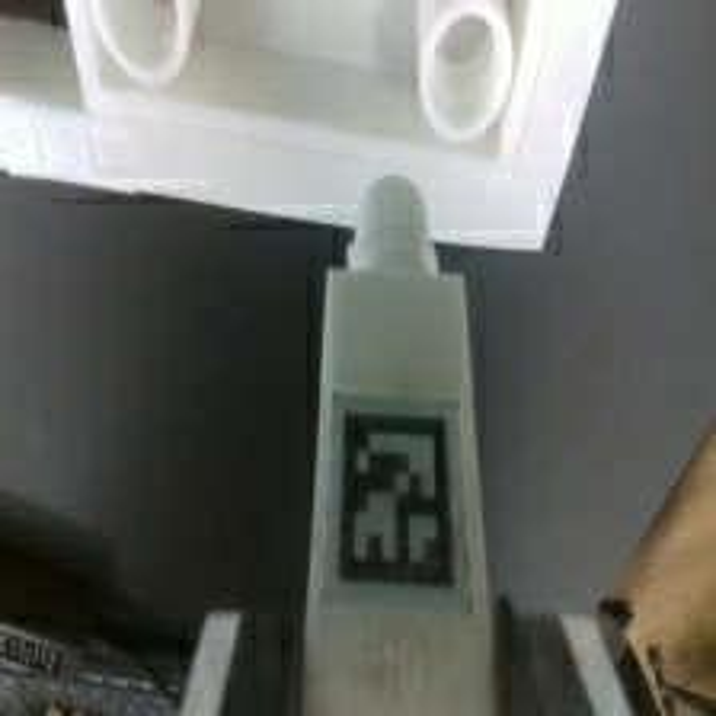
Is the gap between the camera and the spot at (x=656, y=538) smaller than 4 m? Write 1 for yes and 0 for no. 1
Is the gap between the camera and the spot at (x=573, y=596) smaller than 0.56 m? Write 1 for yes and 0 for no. 1
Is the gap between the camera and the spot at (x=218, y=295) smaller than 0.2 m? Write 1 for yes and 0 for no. 0
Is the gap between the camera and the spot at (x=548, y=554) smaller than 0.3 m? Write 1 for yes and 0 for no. 0
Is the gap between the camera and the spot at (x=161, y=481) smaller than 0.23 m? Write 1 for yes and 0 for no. 0
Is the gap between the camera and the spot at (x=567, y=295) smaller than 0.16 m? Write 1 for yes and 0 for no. 0
